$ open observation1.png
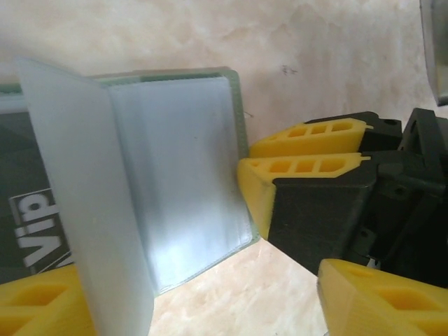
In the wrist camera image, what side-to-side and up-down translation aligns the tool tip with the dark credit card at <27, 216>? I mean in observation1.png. left by 6.9cm; up by 1.5cm
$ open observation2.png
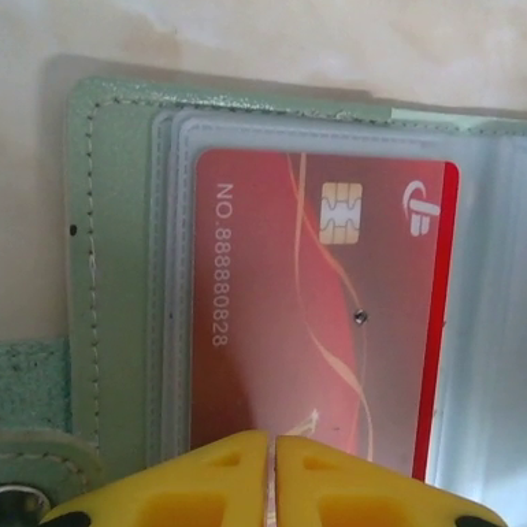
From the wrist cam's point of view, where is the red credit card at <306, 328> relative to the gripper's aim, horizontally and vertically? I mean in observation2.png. right by 0.6cm; up by 1.8cm
